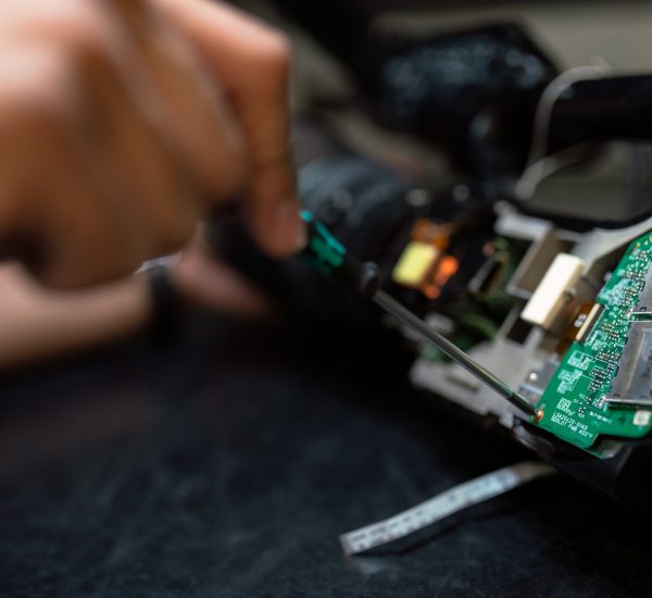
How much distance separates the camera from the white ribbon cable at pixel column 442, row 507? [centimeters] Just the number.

30.3

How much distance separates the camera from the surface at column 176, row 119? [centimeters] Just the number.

28.0

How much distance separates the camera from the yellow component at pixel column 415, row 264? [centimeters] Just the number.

33.2

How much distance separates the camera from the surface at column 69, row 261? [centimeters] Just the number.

25.9

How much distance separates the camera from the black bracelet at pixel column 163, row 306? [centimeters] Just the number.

43.0

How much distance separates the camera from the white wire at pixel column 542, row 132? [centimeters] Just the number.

37.5

